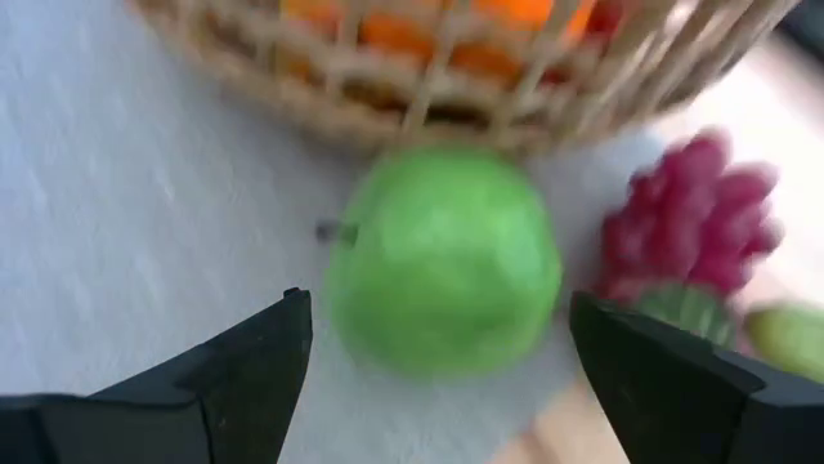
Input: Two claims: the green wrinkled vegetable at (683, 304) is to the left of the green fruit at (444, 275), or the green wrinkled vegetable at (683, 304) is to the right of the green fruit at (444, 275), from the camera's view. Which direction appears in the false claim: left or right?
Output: Left
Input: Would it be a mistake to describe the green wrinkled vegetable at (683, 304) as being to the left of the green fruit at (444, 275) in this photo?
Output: Yes
